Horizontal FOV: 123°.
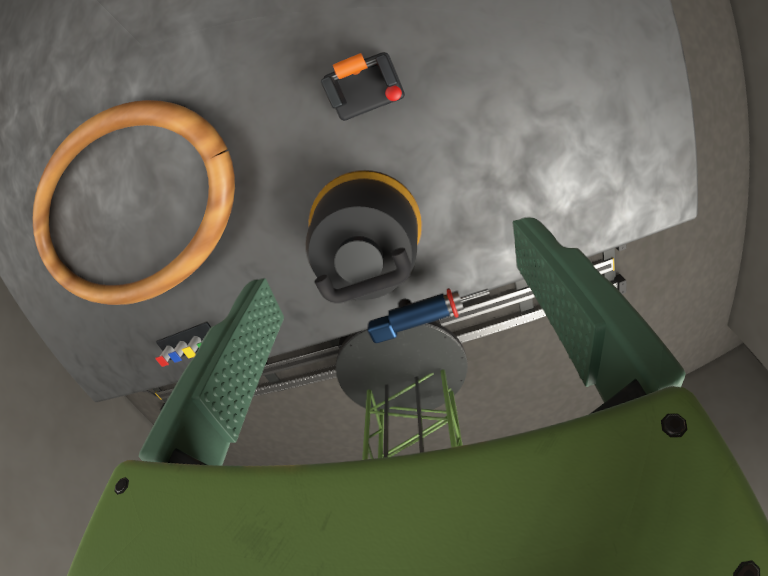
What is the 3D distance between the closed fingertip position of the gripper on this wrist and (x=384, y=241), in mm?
245

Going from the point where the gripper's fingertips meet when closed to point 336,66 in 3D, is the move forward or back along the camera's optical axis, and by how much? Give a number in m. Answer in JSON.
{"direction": "forward", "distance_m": 0.135}

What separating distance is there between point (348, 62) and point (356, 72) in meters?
0.04

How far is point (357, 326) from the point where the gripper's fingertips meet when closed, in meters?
0.43

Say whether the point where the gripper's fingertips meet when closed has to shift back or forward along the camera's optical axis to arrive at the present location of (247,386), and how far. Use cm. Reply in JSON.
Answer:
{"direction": "back", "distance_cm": 3.1}

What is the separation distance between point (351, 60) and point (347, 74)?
0.047 ft

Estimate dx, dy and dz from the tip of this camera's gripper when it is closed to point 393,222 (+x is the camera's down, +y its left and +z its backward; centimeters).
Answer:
(-6.3, -0.8, -22.9)

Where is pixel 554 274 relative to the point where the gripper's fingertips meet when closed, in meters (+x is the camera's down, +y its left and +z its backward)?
(0.003, -0.047, 0.050)

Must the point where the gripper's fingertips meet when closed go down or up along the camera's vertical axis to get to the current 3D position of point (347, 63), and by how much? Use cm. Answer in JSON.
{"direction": "up", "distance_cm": 19.6}

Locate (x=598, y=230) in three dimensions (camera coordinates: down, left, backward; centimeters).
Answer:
(-8.8, -32.7, -47.3)

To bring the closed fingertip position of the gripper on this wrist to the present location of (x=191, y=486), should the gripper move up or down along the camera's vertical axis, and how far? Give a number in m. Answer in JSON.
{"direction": "down", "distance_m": 0.040}

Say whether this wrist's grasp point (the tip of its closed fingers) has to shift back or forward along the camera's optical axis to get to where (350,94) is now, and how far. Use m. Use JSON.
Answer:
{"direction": "forward", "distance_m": 0.213}

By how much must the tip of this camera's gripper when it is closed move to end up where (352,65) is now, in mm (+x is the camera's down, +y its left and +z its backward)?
(-194, 31, -133)

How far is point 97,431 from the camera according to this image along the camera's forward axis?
155.5cm

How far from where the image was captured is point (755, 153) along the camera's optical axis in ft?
3.10

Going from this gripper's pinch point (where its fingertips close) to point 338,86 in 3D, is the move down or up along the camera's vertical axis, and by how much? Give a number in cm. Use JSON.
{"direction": "up", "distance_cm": 21.0}

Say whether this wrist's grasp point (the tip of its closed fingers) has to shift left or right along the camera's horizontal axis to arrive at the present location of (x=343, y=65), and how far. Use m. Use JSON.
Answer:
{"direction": "left", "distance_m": 0.039}

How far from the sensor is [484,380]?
65.89 inches

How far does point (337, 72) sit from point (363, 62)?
2.5 centimetres

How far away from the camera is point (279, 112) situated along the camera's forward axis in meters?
0.40
